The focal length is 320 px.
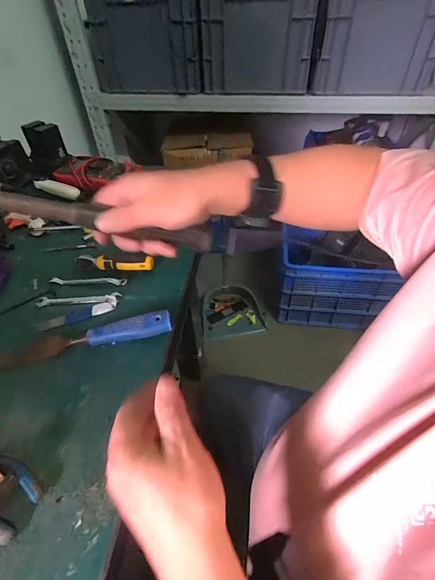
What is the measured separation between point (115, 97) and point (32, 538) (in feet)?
5.147

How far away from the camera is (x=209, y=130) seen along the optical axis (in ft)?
5.050

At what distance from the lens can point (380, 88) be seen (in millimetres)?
1274

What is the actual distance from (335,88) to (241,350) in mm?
1122

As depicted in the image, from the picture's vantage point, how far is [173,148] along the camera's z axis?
1.434 m

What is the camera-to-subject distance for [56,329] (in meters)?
0.424

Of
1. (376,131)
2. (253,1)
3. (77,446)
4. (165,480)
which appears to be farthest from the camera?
(376,131)

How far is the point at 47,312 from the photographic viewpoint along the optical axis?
450 mm

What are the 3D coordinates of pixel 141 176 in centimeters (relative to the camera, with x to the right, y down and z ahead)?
(-6.8, -10.1, 28.5)

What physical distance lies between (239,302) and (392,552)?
1.331 meters

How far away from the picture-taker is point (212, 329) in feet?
4.657

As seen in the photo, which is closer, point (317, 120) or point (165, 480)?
point (165, 480)

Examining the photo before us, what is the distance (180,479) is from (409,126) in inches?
80.38

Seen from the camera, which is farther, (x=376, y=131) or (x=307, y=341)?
(x=376, y=131)

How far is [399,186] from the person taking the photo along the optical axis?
0.299 m

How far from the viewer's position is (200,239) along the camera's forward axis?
13.94 inches

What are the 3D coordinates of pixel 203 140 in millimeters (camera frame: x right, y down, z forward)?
(-72, -751, 1604)

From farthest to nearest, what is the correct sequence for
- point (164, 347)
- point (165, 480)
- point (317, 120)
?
point (317, 120) → point (164, 347) → point (165, 480)

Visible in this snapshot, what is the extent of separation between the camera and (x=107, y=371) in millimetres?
381

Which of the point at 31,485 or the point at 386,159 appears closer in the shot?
the point at 31,485

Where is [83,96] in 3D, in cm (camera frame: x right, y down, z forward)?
(-58.6, -84.7, 139.6)

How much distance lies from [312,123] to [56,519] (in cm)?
194.8

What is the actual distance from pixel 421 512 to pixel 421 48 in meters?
1.457
